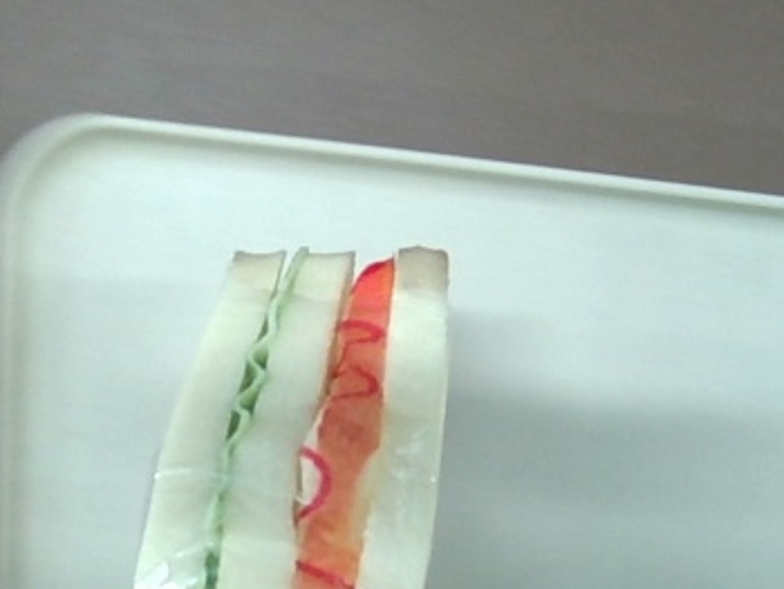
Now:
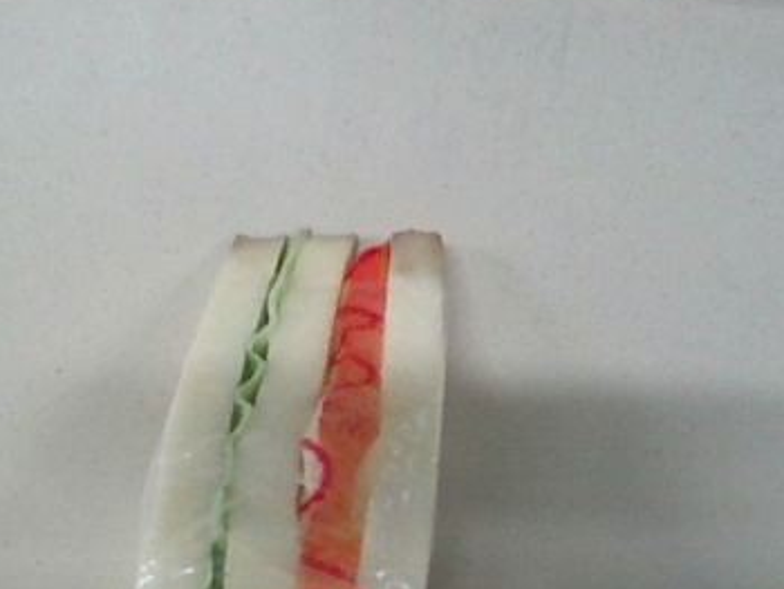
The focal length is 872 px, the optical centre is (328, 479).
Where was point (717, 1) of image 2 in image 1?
out of view
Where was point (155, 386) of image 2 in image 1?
[469, 492]
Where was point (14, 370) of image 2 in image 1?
hidden
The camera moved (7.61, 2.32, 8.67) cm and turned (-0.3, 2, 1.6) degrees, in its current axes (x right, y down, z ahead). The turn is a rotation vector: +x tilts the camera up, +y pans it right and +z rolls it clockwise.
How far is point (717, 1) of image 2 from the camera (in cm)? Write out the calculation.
Match in image 1: out of view, so can't triangulate
Estimated depth ≈ 17.8 cm
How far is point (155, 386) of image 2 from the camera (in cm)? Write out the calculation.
Match in image 1: (469, 492)
Lens distortion: small
Corrected for the turn = (469, 492) rotated by (0.3, -2, -1.6) degrees = (438, 484)
Parallax in x = 438 − 155 = 283 px
Pixels from centre = 438 − 328 = 110 px
Depth = (focal length × move right − pixels from centre × move ahead) / parallax = (872 × 7.61 − 110 × 8.67) / 283 = (6635.92 − 953.7) / 283 = 5682.22 / 283 = 20.1 cm
